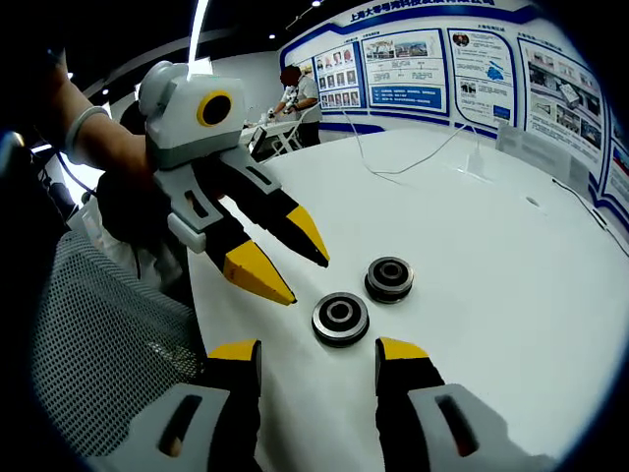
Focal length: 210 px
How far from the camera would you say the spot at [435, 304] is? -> 15.7 cm.
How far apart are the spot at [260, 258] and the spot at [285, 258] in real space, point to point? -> 11.2 cm.
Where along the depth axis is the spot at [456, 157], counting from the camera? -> 48.9 cm.
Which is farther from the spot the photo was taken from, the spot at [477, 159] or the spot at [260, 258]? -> The spot at [477, 159].
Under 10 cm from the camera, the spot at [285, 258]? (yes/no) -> No.
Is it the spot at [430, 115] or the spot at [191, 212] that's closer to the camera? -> The spot at [191, 212].
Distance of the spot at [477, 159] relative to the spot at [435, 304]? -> 41.2 cm.
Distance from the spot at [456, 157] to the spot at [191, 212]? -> 66.7 cm.
